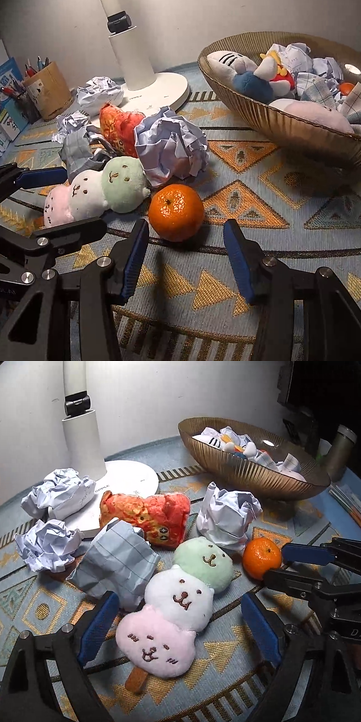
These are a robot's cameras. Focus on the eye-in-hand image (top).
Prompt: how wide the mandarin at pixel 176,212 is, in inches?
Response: ~1.4 inches.

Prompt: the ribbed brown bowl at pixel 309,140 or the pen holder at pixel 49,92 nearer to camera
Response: The ribbed brown bowl.

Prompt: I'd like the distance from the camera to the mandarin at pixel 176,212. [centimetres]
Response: ~11.9 centimetres.

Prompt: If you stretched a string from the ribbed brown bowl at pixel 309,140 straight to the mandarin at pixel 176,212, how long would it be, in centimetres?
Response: ~9.1 centimetres.

